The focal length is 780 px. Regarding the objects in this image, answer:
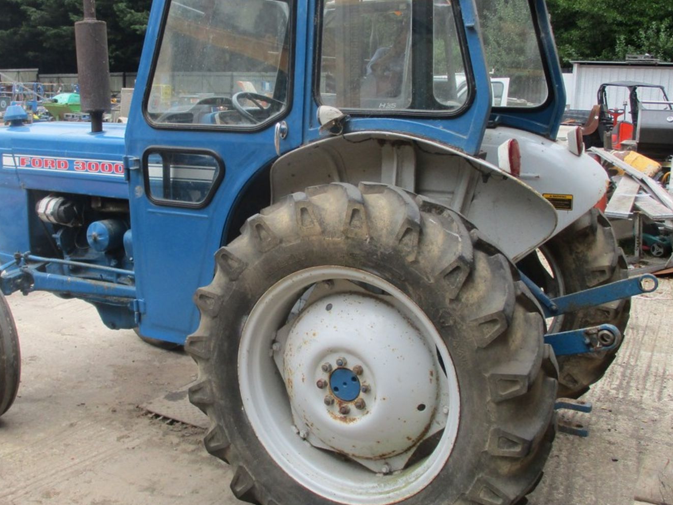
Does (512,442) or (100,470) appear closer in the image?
(512,442)

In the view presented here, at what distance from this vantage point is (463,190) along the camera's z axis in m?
2.97

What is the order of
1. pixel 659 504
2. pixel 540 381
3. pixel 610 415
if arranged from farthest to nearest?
pixel 610 415
pixel 540 381
pixel 659 504

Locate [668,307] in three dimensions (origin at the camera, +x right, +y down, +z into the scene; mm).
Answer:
(2643, 437, 6486)

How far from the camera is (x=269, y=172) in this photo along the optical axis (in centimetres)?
328

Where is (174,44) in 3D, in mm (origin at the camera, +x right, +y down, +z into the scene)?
(-714, -918, 3386)

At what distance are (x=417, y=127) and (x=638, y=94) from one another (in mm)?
16379

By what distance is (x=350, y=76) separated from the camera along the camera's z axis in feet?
10.0

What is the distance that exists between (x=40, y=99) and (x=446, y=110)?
30.9m

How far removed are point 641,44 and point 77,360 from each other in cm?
2476

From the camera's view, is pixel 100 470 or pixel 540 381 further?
pixel 100 470

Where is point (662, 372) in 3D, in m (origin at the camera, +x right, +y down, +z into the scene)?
(1.98, 0.73, 4.95)

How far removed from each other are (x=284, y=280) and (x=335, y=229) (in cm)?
28

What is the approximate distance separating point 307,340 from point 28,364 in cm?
265

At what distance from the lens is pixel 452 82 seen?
2.97 meters

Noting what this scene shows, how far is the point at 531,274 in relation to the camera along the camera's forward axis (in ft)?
13.1

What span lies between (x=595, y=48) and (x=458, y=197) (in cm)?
2594

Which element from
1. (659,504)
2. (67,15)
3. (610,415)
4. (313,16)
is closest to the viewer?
(659,504)

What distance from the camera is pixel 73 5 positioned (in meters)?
37.5

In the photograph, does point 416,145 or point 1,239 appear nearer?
point 416,145

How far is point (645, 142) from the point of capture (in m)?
11.9

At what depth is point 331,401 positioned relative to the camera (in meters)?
2.80

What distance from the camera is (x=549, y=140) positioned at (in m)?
3.78
